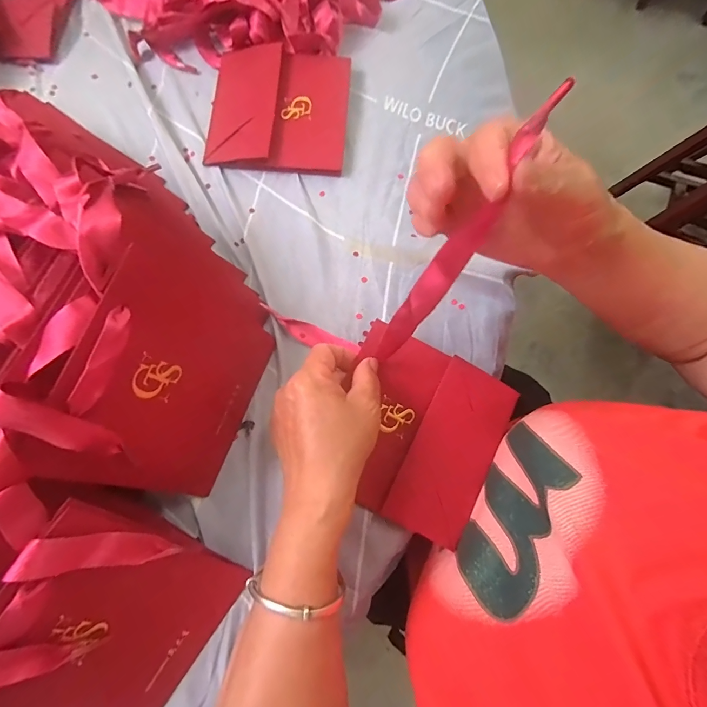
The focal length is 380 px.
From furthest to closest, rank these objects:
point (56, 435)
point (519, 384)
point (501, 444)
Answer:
point (519, 384) > point (501, 444) > point (56, 435)

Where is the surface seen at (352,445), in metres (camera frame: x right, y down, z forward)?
(-0.001, 0.059, 0.241)

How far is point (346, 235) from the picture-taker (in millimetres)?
365

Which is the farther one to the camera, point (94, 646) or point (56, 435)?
point (94, 646)

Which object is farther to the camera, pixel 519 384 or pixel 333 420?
pixel 519 384

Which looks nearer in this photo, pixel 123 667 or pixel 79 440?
pixel 79 440

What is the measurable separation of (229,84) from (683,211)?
1518 millimetres

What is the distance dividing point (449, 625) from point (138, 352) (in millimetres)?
262

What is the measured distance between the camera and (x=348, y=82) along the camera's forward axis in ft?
1.333

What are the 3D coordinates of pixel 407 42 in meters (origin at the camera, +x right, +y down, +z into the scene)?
(0.062, -0.355, 0.430)

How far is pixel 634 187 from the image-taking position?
1.306 metres

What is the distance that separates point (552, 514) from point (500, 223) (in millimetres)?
181

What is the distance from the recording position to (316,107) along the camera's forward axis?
39.0 centimetres

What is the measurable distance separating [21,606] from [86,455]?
81 mm

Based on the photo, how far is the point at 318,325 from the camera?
1.105ft

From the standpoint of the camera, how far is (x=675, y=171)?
119.0 centimetres

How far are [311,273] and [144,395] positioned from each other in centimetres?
17.8

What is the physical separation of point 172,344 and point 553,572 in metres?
0.274

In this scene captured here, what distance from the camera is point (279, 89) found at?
1.282 feet

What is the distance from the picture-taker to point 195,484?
0.953 ft

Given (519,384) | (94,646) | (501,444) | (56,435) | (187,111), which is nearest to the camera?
(56,435)

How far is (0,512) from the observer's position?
204mm

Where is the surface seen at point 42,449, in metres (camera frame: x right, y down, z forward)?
(-0.158, 0.049, 0.191)
